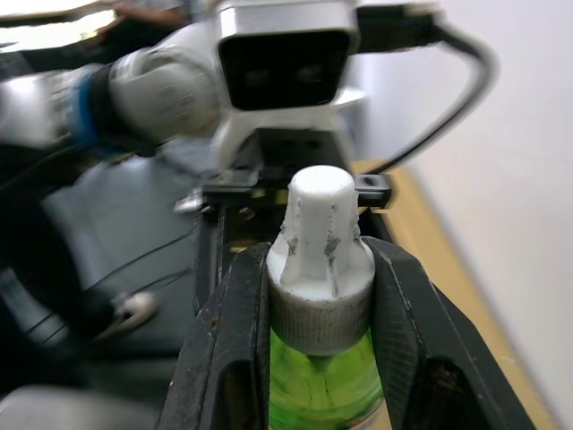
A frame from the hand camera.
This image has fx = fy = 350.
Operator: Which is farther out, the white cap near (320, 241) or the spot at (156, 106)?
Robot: spot at (156, 106)
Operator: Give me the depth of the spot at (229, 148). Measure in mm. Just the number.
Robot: 175
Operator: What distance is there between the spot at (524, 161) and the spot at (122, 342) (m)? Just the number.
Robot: 0.943
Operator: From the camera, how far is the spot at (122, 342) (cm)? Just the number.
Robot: 89.8
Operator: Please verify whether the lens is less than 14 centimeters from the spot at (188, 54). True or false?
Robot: False.
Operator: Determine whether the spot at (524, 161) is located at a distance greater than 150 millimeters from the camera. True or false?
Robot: True.
